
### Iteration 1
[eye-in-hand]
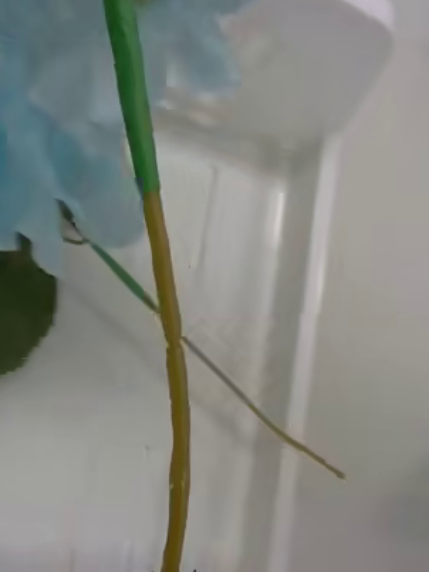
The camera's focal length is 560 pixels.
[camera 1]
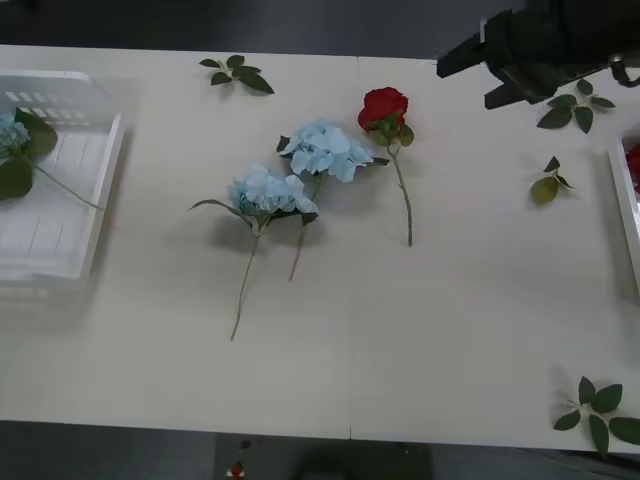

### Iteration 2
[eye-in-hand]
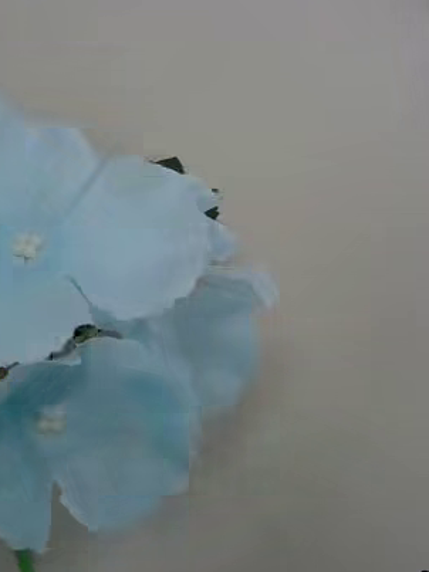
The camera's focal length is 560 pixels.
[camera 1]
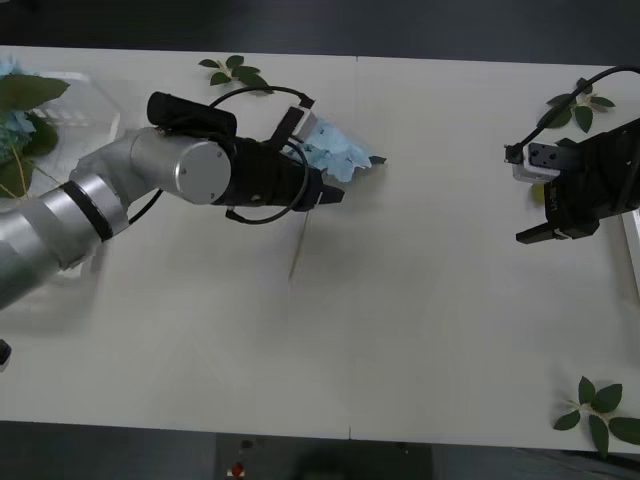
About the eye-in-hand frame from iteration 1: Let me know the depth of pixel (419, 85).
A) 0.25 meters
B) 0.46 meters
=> B)
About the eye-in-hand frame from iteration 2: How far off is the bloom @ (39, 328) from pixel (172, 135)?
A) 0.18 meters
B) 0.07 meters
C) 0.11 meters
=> A)
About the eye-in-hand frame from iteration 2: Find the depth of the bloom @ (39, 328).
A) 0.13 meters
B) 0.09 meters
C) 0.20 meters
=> B)
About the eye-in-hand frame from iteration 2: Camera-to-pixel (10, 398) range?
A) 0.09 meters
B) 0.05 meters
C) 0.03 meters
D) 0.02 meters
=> A)
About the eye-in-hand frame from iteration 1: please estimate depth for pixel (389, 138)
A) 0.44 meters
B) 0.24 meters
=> A)
